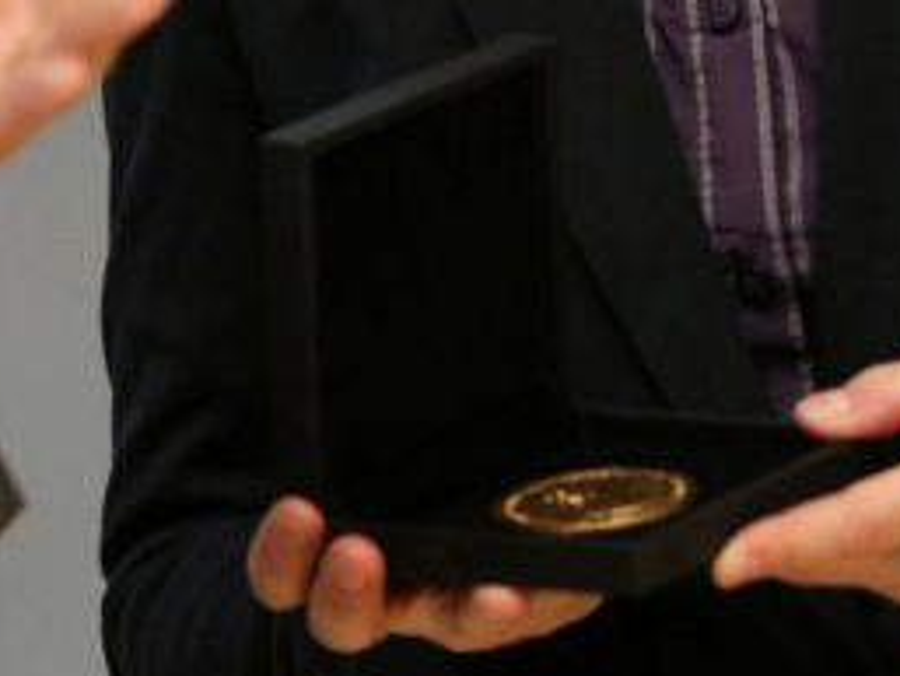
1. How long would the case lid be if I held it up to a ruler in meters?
About 0.12 m.
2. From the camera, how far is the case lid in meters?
About 2.00 m.
